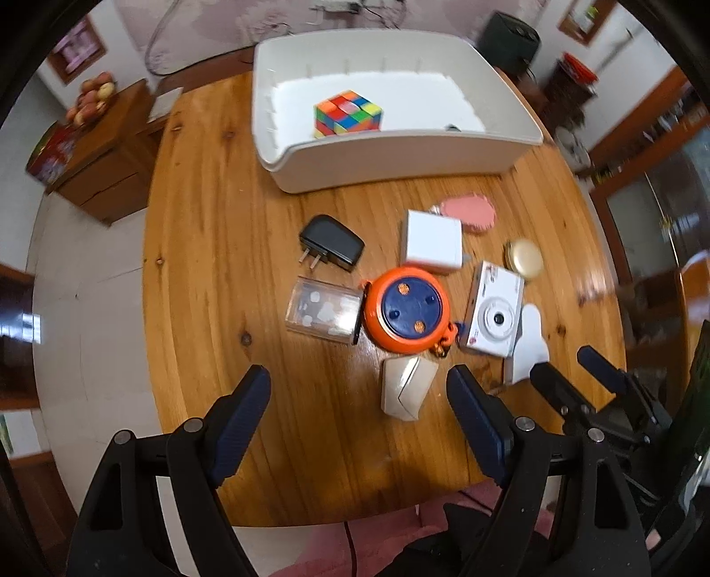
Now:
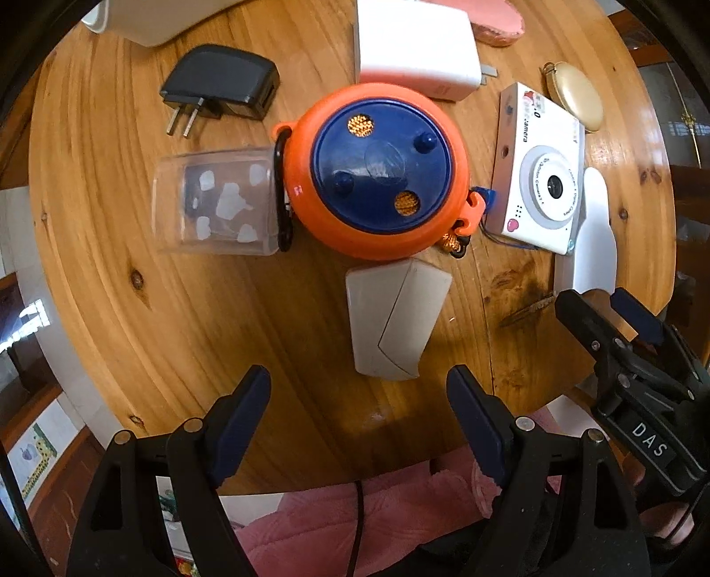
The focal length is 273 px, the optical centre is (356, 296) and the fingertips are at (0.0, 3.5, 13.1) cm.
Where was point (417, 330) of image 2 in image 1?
[419, 393]
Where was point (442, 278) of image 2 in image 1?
[433, 366]
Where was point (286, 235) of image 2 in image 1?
[358, 335]
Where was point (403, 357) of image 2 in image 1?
[411, 406]
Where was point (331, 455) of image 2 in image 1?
[349, 490]
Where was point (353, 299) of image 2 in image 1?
[388, 372]
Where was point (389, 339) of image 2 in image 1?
[404, 395]
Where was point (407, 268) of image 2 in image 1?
[416, 358]
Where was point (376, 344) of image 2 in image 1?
[397, 397]
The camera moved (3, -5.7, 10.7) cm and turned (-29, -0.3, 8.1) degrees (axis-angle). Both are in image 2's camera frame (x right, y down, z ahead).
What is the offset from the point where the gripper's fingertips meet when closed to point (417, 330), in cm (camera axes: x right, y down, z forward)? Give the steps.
In image 1: (419, 393)
Lens distortion: too large to triangulate
Depth: about 12.0 cm
Right of the camera = (x - centre x) * depth / focal length = (417 - 356) * 12.0 / 273 = 2.7 cm
Down from the camera = (y - centre y) * depth / focal length = (330 - 296) * 12.0 / 273 = 1.5 cm
From the fingertips = (right, down, depth) - fingertips = (2.7, 1.5, 12.0) - (0.0, 3.5, 13.1) = (2.7, -2.0, -1.1) cm
If I closed now, would that point be between the fingertips? no
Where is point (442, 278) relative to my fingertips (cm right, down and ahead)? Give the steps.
In image 1: (433, 366)
Lens distortion: too large to triangulate
Depth: about 11.4 cm
Right of the camera = (x - centre x) * depth / focal length = (442 - 356) * 11.4 / 273 = 3.6 cm
Down from the camera = (y - centre y) * depth / focal length = (278 - 296) * 11.4 / 273 = -0.8 cm
From the fingertips = (right, down, depth) - fingertips = (3.6, -0.8, 11.4) - (0.0, 3.5, 13.1) = (3.6, -4.3, -1.7) cm
If I closed now, would that point be between the fingertips? no
